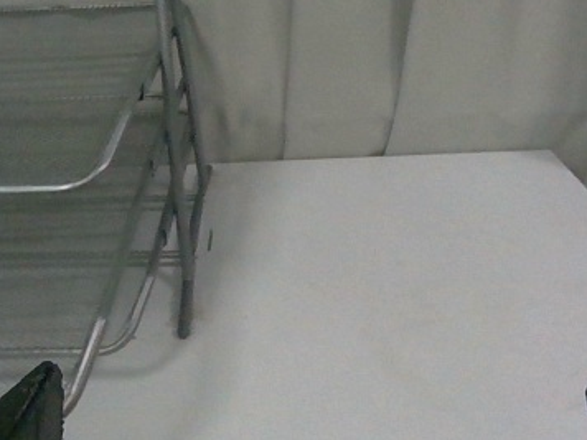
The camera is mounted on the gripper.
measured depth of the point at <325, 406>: 435 millimeters
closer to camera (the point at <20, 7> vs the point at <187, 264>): The point at <187, 264>
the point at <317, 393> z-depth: 445 millimeters
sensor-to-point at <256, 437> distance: 413 millimeters
